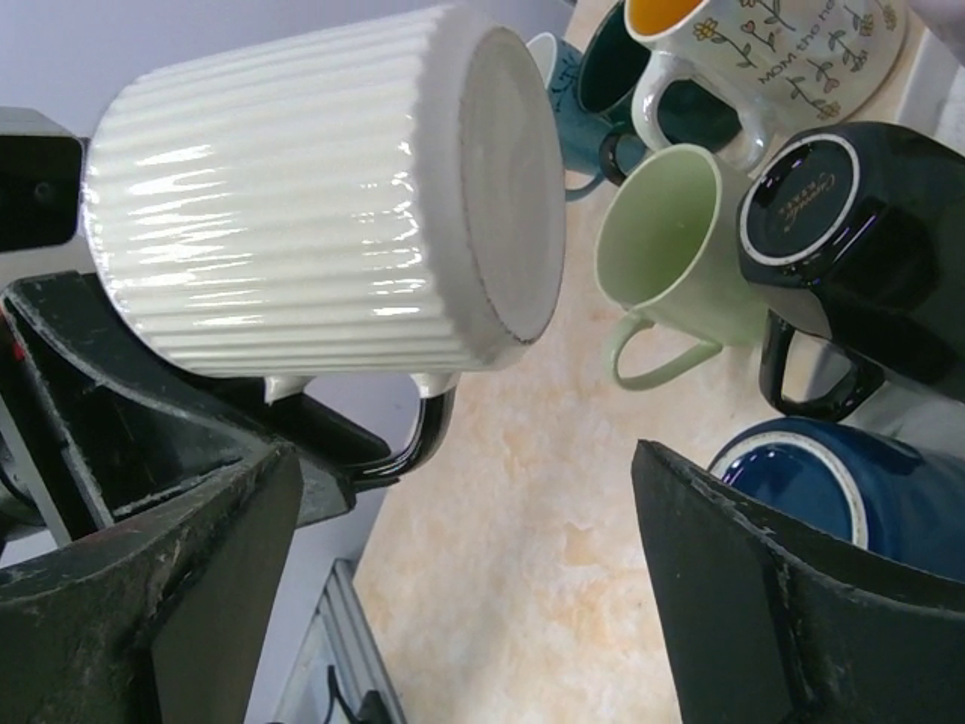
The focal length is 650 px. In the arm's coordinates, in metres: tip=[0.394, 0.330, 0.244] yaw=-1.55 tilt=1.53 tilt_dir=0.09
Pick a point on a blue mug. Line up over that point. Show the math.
Blue mug: pixel (897, 498)
Spot straight below the gripper: (943, 605)
Offset right in the image ≈ 0.030 m (measured parallel to the ground, though from here the point appears left of the landing spot)
Offset up in the image ≈ 0.012 m
Image right, in the arm's axes = (cos(yaw), sin(yaw)) = (cos(-1.55), sin(-1.55)) = (0.021, -1.000)
Image up, in the arm's axes = (-sin(yaw), cos(yaw)) = (1.000, 0.021)
Move = offset right × image right + offset up × image up = 0.030 × (0.021, -1.000) + 0.012 × (1.000, 0.021) = (0.013, -0.030) m
New position = tip + move = (0.394, 0.330) + (0.013, -0.030) = (0.407, 0.300) m
Length of the move = √(0.013² + (-0.030)²) = 0.033 m
Lined up before the move (within 0.02 m)? 0.033 ≥ 0.02, so no
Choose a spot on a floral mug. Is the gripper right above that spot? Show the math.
Floral mug: pixel (790, 56)
Spot straight below the gripper: (943, 605)
Offset right in the image ≈ 0.058 m (measured parallel to the ground, though from here the point appears left of the landing spot)
Offset up in the image ≈ 0.236 m
Image right, in the arm's axes = (cos(yaw), sin(yaw)) = (cos(-1.55), sin(-1.55)) = (0.021, -1.000)
Image up, in the arm's axes = (-sin(yaw), cos(yaw)) = (1.000, 0.021)
Move = offset right × image right + offset up × image up = 0.058 × (0.021, -1.000) + 0.236 × (1.000, 0.021) = (0.237, -0.053) m
New position = tip + move = (0.394, 0.330) + (0.237, -0.053) = (0.631, 0.277) m
Length of the move = √(0.237² + (-0.053)²) = 0.243 m
Lined up (within 0.02 m)? 0.243 ≥ 0.02, so no
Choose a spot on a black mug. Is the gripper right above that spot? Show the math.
Black mug: pixel (911, 263)
Spot straight below the gripper: (943, 605)
Offset right in the image ≈ 0.068 m (measured parallel to the ground, though from here the point appears left of the landing spot)
Offset up in the image ≈ 0.073 m
Image right, in the arm's axes = (cos(yaw), sin(yaw)) = (cos(-1.55), sin(-1.55)) = (0.021, -1.000)
Image up, in the arm's axes = (-sin(yaw), cos(yaw)) = (1.000, 0.021)
Move = offset right × image right + offset up × image up = 0.068 × (0.021, -1.000) + 0.073 × (1.000, 0.021) = (0.074, -0.066) m
New position = tip + move = (0.394, 0.330) + (0.074, -0.066) = (0.468, 0.264) m
Length of the move = √(0.074² + (-0.066)²) = 0.099 m
Lined up (within 0.02 m)? 0.099 ≥ 0.02, so no
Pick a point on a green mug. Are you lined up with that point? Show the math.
Green mug: pixel (653, 230)
Spot straight below the gripper: (943, 605)
Offset right in the image ≈ -0.045 m
Offset up in the image ≈ 0.207 m
Image right, in the arm's axes = (cos(yaw), sin(yaw)) = (cos(-1.55), sin(-1.55)) = (0.021, -1.000)
Image up, in the arm's axes = (-sin(yaw), cos(yaw)) = (1.000, 0.021)
Move = offset right × image right + offset up × image up = -0.045 × (0.021, -1.000) + 0.207 × (1.000, 0.021) = (0.206, 0.049) m
New position = tip + move = (0.394, 0.330) + (0.206, 0.049) = (0.600, 0.379) m
Length of the move = √(0.206² + 0.049²) = 0.212 m
Lined up (within 0.02 m)? 0.212 ≥ 0.02, so no
